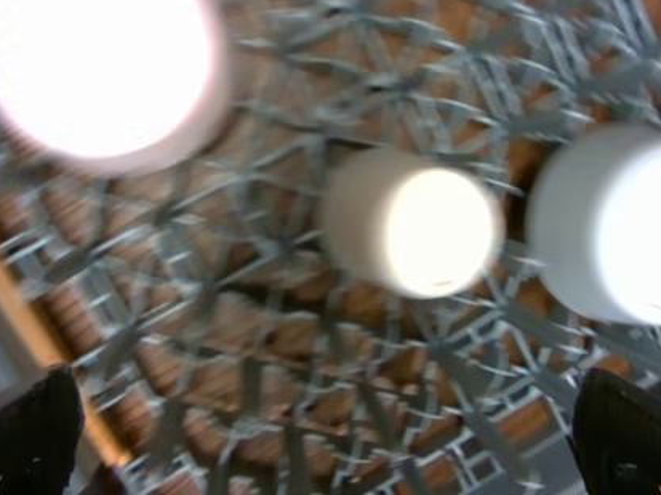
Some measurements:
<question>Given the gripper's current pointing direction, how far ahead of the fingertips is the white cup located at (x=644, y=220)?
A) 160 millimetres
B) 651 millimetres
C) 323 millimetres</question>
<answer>A</answer>
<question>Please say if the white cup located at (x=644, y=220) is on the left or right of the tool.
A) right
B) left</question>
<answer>A</answer>
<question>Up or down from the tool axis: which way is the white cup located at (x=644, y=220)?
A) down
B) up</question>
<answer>A</answer>
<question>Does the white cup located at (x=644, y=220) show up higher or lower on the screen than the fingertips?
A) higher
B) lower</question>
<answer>A</answer>
